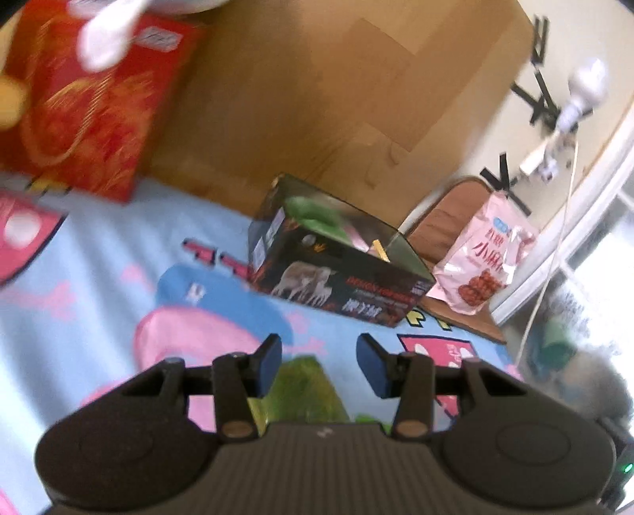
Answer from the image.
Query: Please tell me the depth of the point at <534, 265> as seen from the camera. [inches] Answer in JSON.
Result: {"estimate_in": 25.8}
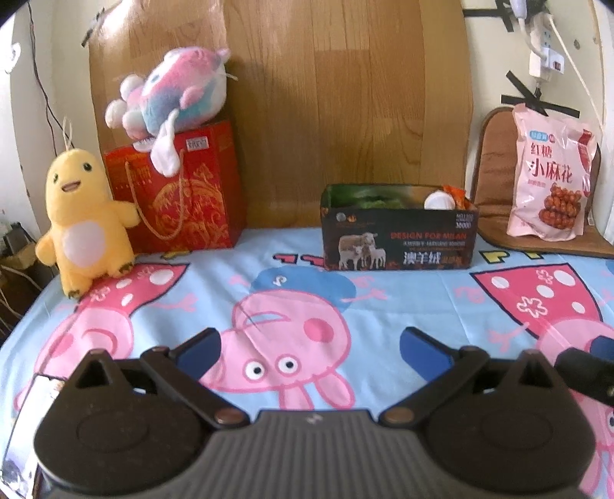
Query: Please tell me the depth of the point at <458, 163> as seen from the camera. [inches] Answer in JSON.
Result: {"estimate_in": 17.9}
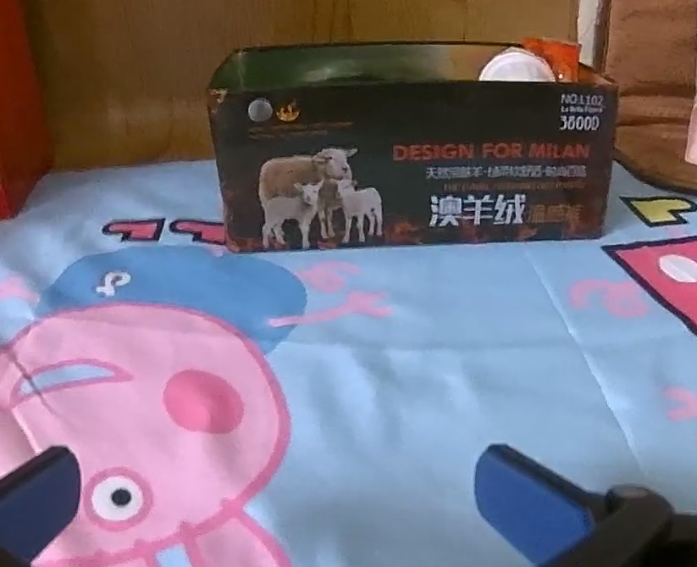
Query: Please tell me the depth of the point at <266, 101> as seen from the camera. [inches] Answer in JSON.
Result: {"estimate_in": 10.9}
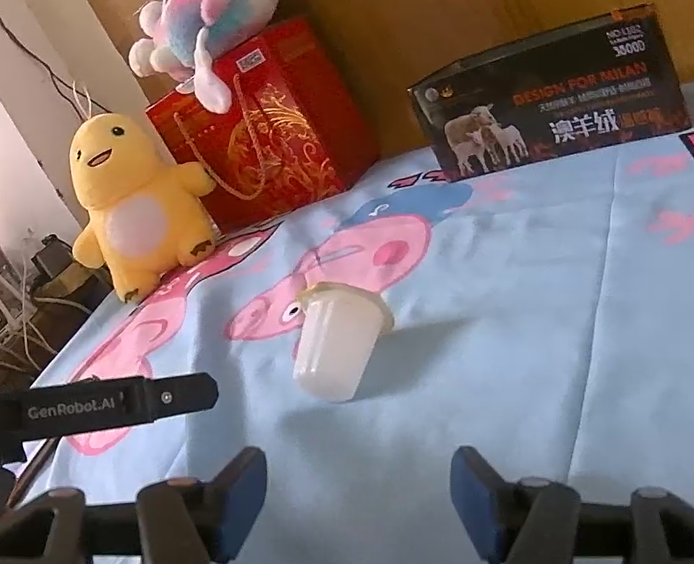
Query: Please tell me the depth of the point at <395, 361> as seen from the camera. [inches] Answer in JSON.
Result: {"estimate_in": 9.9}
